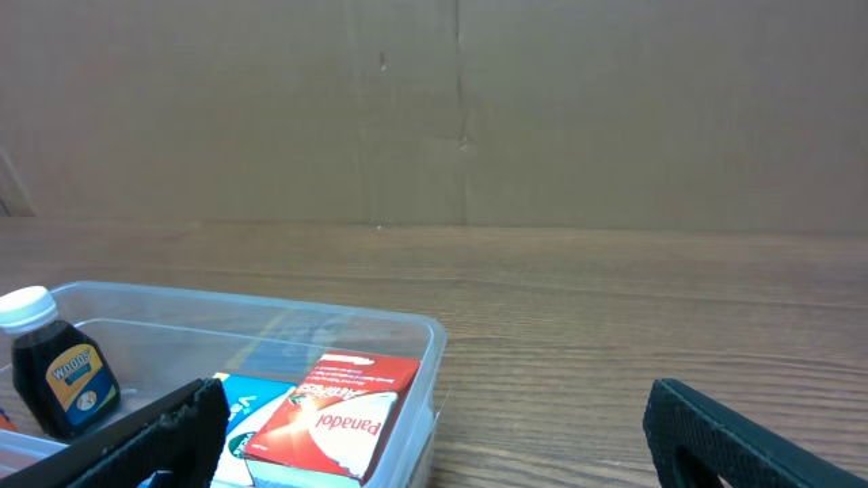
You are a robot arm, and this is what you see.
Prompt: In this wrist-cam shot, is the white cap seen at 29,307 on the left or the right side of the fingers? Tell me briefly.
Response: Left for the white cap seen at 29,307.

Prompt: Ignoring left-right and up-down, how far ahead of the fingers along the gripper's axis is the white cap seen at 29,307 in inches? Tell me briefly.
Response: Still 7.0 inches.

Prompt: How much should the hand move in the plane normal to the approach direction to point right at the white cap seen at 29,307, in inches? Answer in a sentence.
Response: It's 10.8 inches to the left and 3.6 inches down.

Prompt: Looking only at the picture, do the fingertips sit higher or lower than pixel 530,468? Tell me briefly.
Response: In the picture, the fingertips appear higher than pixel 530,468.

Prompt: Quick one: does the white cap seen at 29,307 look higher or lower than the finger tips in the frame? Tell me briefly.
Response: In the frame, the white cap seen at 29,307 appears higher than the finger tips.

